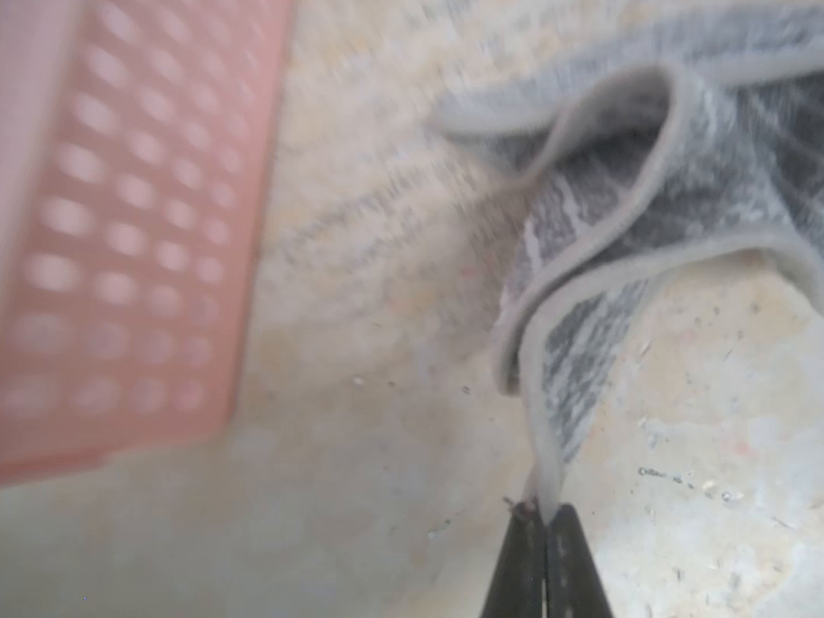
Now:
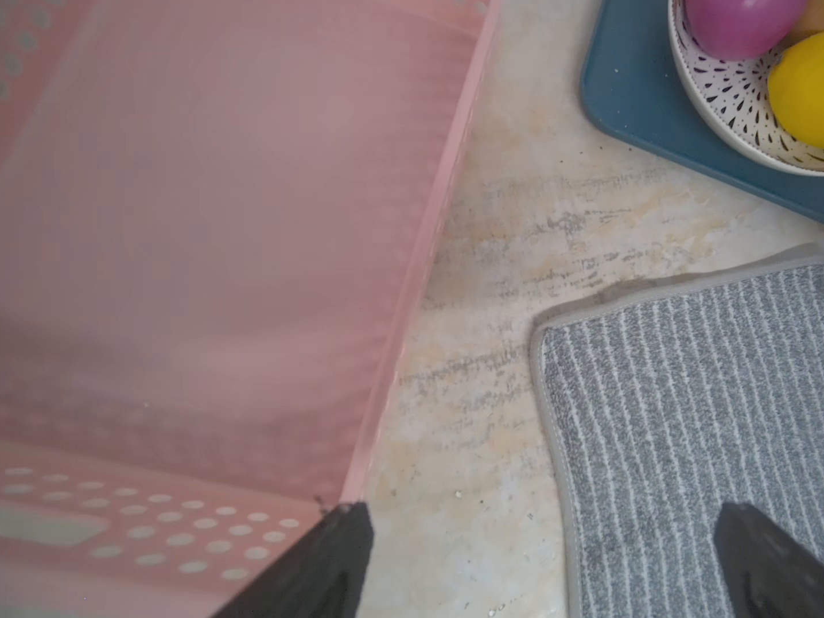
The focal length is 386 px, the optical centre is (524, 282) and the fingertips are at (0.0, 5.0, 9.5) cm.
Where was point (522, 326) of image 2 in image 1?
[410, 145]
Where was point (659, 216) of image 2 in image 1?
out of view
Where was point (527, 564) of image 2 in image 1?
[472, 458]
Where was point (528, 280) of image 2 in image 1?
[409, 88]
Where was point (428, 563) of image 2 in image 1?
[330, 480]
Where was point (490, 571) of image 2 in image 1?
[420, 476]
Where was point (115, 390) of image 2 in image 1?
out of view
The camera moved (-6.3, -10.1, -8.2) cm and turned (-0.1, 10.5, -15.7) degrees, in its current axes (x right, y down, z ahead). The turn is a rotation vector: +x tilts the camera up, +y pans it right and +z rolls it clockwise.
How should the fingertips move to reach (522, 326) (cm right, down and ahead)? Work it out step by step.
Match in image 1: (410, 145)
Lens distortion: small
With the camera's turn undone = (410, 145) rotated by (0.1, -10.5, 15.7) degrees = (374, 98)
Parallax in y = 98 - 326 = -228 px
Pixels from centre = 98 - 282 = -184 px
Depth = (focal length * move down - pixels from centre * move ahead) / parallax = (386 * (-10.1) - (-184) * (-8.2)) / (-228) = (-3898.6 - 1508.8) / (-228) = -5407.4 / (-228) = 23.7 cm
Right of the camera ≈ -0.2 cm
Down from the camera ≈ 2.5 cm
Offset = (right, down, depth) - fingertips = (-0.2, 2.5, 23.7) - (0.0, 5.0, 9.5) = (-0.2, -2.5, 14.2) cm
Would closing now pinch that exact spot? no
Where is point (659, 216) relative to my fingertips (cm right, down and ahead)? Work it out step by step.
Match in image 1: out of view, so can't triangulate
Estimated depth ≈ 27.9 cm
Right of the camera ≈ 9.7 cm
Down from the camera ≈ -4.5 cm
Offset = (right, down, depth) - fingertips = (9.7, -4.5, 27.9) - (0.0, 5.0, 9.5) = (9.7, -9.5, 18.4) cm
Would closing now pinch that exact spot? no
